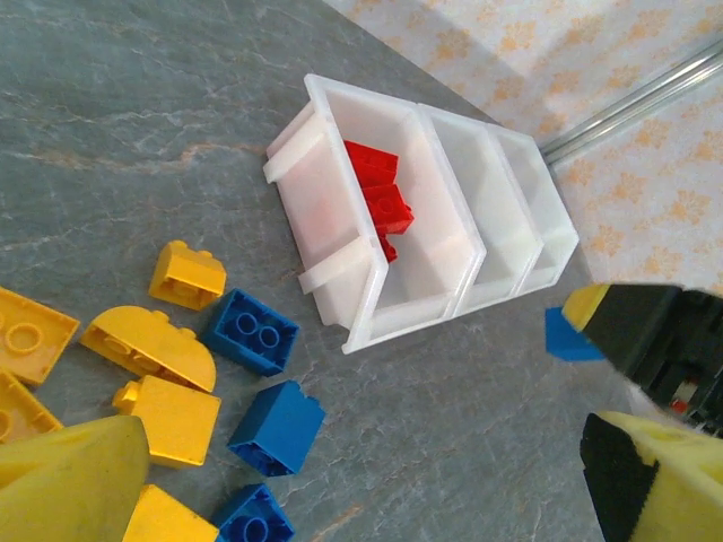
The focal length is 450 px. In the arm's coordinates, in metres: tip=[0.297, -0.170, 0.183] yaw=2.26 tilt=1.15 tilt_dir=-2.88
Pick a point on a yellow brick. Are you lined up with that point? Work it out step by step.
Yellow brick: pixel (179, 414)
Going straight down, the gripper lands at: (116, 487)
Offset right in the image ≈ 0.011 m
Offset up in the image ≈ 0.030 m
Image right, in the arm's axes = (cos(yaw), sin(yaw)) = (cos(2.26), sin(2.26)) = (-0.636, 0.772)
Image up, in the arm's axes = (-sin(yaw), cos(yaw)) = (-0.772, -0.636)
Move = offset right * image right + offset up * image up = 0.011 * (-0.636, 0.772) + 0.030 * (-0.772, -0.636) = (-0.030, -0.011) m
Target = tip + move = (0.297, -0.170) + (-0.030, -0.011) = (0.267, -0.181) m
Length of the move = sqrt((-0.030)^2 + (-0.011)^2) = 0.032 m
Lined up (within 0.02 m)? 0.032 >= 0.02, so no
